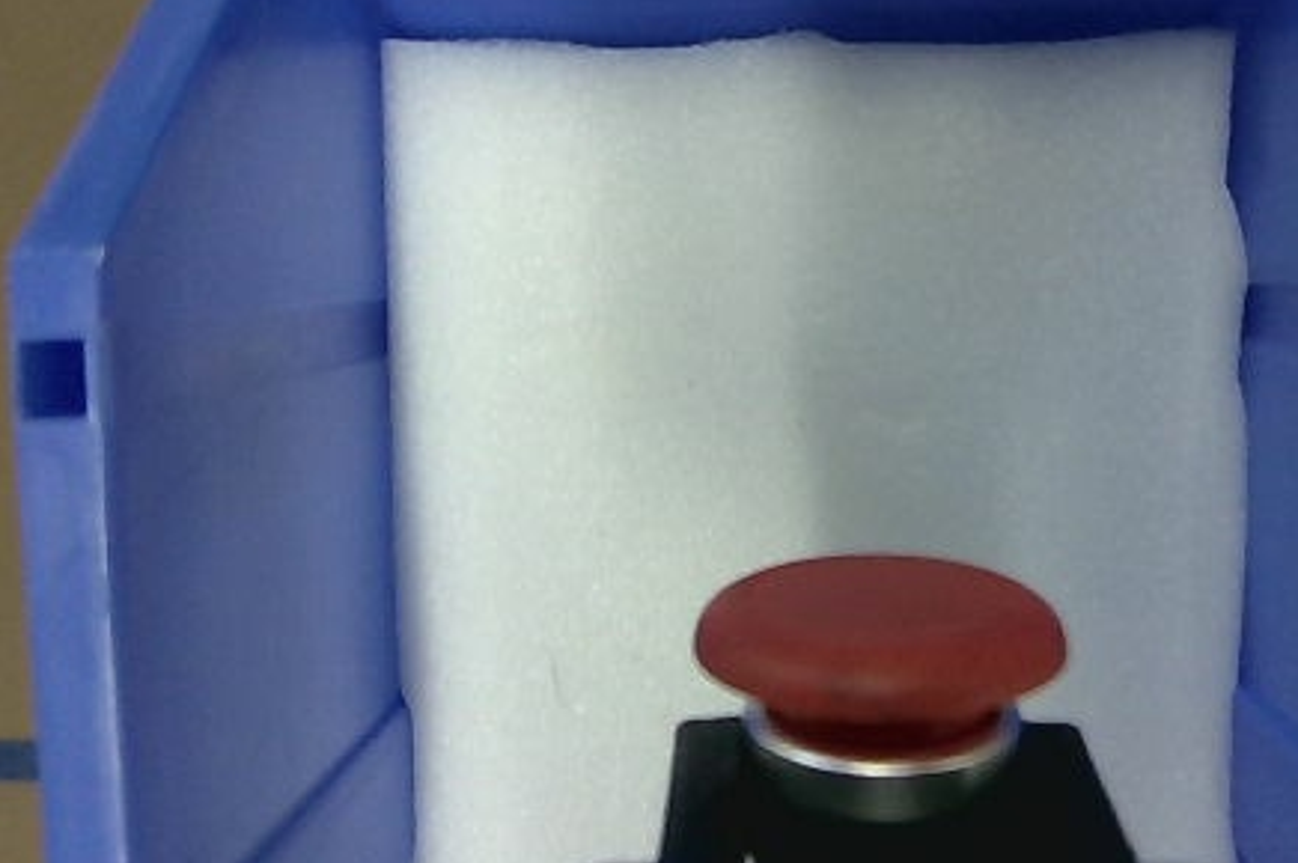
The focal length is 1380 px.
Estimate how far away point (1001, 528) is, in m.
0.278
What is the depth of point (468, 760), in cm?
28.2
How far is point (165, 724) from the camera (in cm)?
18.7
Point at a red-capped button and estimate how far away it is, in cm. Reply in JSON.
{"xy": [873, 659], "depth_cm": 13.2}
